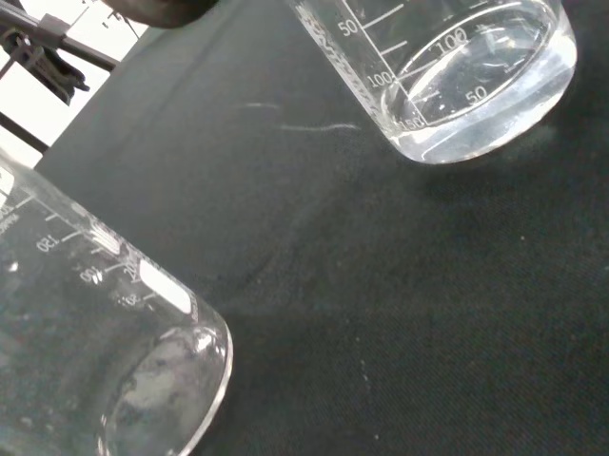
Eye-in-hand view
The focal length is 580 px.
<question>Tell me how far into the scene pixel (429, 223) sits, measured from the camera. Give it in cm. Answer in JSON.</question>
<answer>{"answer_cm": 16.9}</answer>
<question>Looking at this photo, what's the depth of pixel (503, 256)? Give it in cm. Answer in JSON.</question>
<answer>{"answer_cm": 14.5}</answer>
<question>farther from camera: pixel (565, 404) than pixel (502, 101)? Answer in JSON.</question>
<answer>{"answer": false}</answer>
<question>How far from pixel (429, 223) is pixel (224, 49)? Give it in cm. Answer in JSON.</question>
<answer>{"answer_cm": 30.7}</answer>
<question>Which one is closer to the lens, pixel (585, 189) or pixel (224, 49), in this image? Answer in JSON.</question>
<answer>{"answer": "pixel (585, 189)"}</answer>
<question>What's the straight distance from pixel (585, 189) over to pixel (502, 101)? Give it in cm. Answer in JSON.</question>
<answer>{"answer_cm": 3.8}</answer>
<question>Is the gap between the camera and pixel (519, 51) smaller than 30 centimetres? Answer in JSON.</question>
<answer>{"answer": true}</answer>
